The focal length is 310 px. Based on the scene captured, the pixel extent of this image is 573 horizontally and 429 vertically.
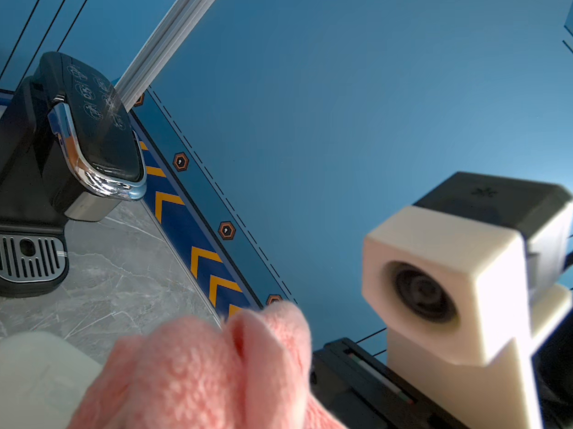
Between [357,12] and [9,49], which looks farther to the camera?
[357,12]

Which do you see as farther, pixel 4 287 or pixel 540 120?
pixel 540 120

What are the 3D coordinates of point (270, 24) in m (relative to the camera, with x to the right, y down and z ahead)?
(-0.040, -0.368, 0.648)

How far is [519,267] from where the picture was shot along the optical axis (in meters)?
0.089

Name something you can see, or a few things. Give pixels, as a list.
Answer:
- cloth (199, 404)

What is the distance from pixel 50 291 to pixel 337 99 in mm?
595

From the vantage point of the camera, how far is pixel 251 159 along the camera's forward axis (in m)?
0.695

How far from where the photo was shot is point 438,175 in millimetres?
628

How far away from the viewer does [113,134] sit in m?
0.319

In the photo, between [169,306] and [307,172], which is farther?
[307,172]

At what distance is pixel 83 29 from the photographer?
0.522 meters

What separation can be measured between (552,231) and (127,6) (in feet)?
2.324

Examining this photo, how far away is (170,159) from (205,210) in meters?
0.152

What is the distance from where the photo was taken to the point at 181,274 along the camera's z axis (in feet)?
2.148

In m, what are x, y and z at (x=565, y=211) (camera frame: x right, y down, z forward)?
(0.074, -0.001, 0.101)

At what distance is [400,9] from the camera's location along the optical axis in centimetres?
60.4

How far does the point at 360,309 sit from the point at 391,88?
414 mm

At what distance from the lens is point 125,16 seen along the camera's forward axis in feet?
1.872
